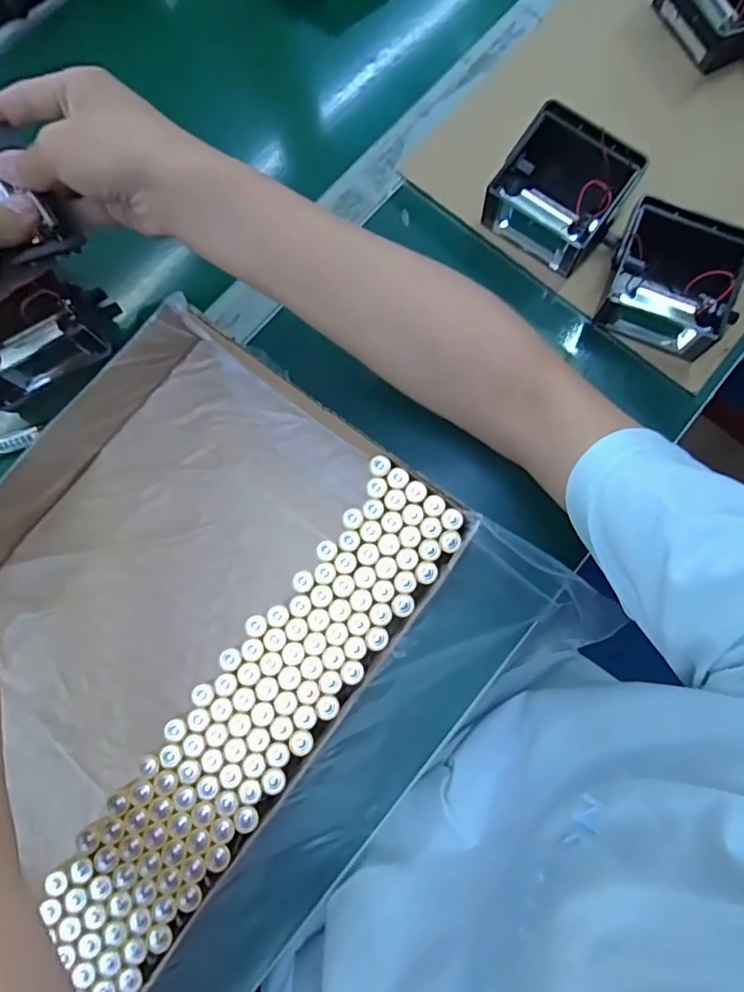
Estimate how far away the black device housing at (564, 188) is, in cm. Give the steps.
Endpoints: (600, 128), (521, 249)
Real size ~ 11.1 cm
Apparent size = sqrt((600 - 521)**2 + (249 - 128)**2) = 145 px
Focal length ~ 550 px
Distance from the camera = focal length * real size / apparent size = 550 * 11.1 / 145 = 42.1 cm
